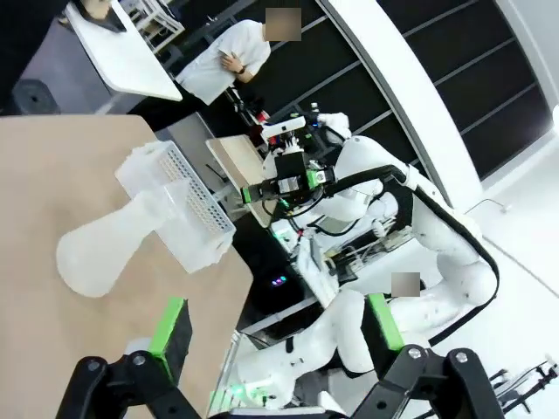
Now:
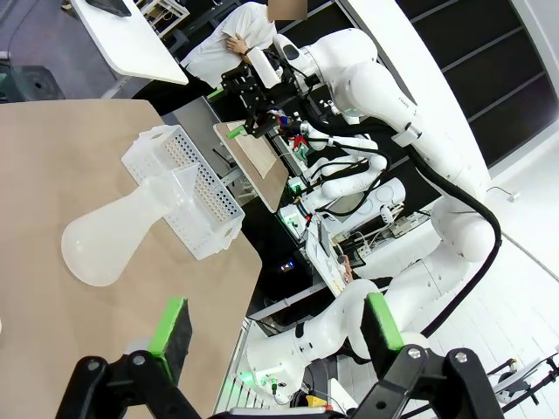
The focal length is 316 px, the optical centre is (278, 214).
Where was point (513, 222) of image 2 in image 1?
[506, 233]
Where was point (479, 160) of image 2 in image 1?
[472, 172]
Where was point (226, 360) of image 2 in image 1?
[217, 372]
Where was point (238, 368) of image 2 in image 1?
[228, 380]
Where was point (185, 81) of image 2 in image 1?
[179, 98]
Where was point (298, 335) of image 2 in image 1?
[288, 349]
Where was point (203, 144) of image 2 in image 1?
[196, 159]
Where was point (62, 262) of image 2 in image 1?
[57, 272]
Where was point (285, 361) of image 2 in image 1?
[275, 373]
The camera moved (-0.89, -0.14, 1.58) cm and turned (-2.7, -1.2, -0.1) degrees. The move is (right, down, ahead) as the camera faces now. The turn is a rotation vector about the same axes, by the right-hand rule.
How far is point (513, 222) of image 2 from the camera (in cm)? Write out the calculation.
Same point in image 1: (506, 233)
Lens distortion: too large to triangulate
Depth by eye ~ 298.2 cm
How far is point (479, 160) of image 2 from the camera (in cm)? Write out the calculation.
Same point in image 1: (472, 172)
Lens distortion: too large to triangulate
Depth by eye ~ 388.3 cm
